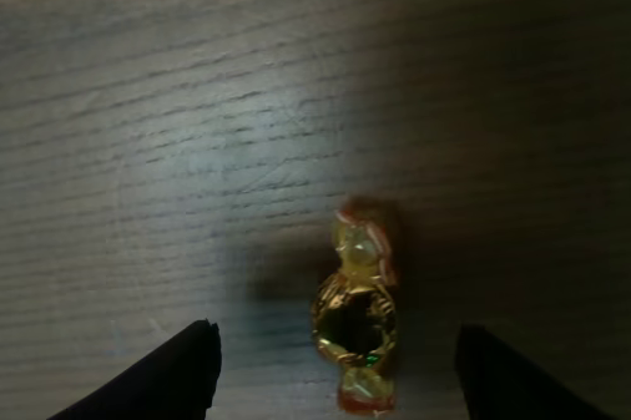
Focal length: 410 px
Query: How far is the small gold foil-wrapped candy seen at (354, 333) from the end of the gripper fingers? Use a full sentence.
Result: The small gold foil-wrapped candy seen at (354, 333) lies roughly 3 millimetres from the fingertips.
